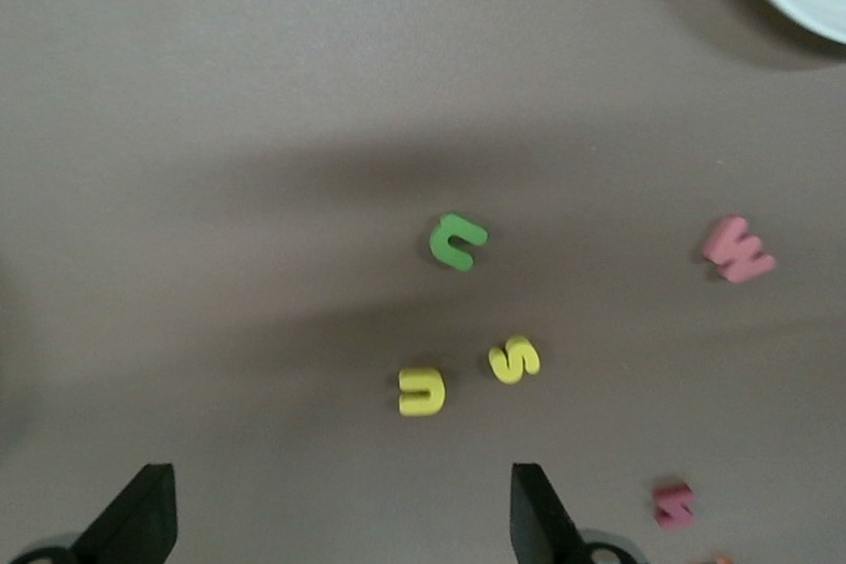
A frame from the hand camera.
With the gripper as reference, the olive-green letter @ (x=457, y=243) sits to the right.
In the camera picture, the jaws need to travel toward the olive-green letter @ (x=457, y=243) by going up.
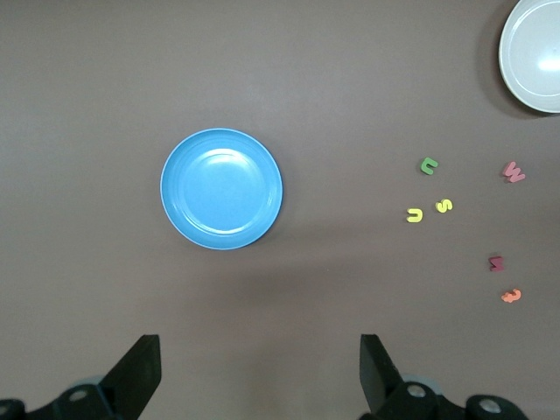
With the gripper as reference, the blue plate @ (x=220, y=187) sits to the left.
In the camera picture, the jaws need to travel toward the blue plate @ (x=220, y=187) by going up.
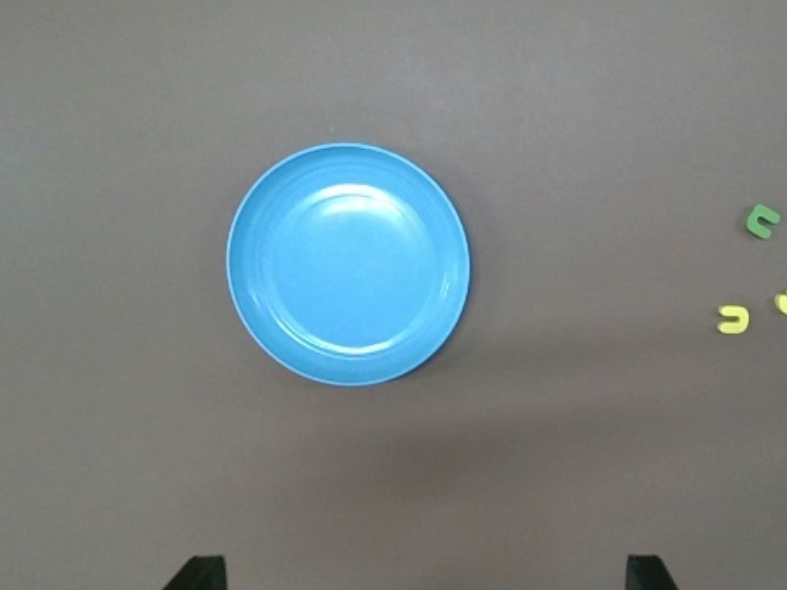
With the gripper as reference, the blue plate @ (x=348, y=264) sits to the left.
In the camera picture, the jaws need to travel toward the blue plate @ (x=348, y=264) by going up.
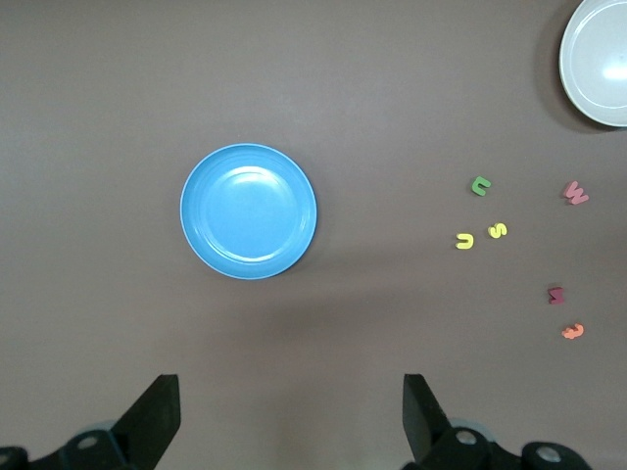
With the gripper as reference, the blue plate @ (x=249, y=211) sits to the left.
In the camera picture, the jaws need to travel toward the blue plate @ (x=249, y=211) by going up.
